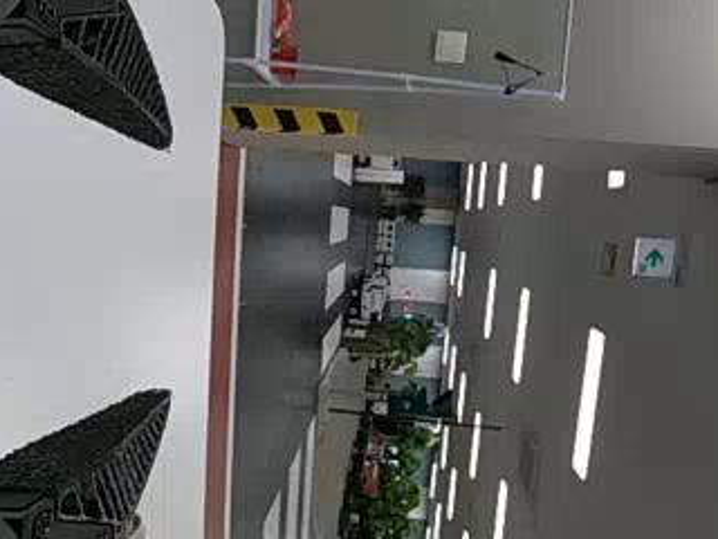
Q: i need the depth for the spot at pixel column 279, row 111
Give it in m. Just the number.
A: 2.07
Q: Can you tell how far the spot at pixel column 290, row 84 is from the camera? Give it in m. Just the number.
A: 1.94
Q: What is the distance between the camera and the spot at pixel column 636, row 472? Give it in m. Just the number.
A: 3.19
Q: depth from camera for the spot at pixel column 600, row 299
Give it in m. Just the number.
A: 4.05
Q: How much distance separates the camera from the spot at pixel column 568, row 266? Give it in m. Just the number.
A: 4.88
